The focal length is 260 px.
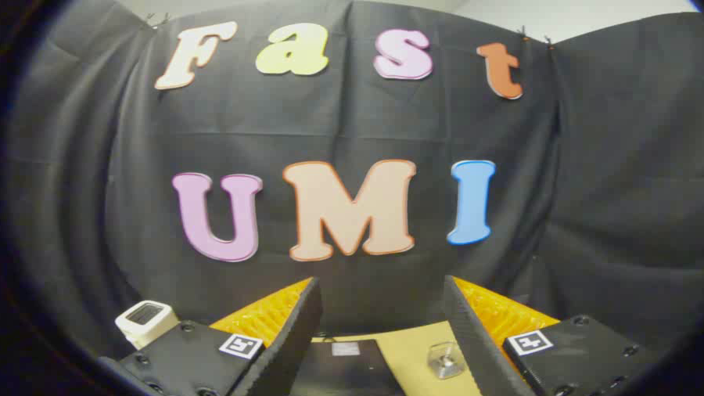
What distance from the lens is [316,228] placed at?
71.5 centimetres

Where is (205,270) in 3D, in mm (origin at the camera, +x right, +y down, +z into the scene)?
(-468, 265, 683)

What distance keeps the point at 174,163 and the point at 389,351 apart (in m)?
0.921

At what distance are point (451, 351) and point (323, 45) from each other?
3.727 feet

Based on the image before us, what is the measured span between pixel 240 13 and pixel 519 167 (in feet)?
4.181

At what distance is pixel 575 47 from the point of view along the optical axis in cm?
59.4

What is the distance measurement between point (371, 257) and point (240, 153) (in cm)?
51.3

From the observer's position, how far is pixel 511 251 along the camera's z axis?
81.0cm

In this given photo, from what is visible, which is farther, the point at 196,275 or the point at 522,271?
the point at 522,271

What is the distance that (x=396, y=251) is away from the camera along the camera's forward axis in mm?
746

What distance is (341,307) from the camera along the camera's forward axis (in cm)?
73.8

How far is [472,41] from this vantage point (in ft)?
2.477

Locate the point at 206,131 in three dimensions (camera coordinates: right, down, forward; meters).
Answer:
(-0.454, -0.219, 0.669)

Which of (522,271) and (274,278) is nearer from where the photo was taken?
(274,278)

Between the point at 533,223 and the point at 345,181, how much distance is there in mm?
745

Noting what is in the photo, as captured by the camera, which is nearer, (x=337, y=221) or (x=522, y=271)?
(x=337, y=221)

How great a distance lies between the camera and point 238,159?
2.245 feet

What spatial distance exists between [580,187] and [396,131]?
0.748 metres

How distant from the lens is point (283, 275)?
71.4 centimetres

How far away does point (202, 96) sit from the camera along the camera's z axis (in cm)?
66.1

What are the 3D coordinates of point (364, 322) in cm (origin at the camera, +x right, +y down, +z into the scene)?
(2.4, 47.0, 74.9)
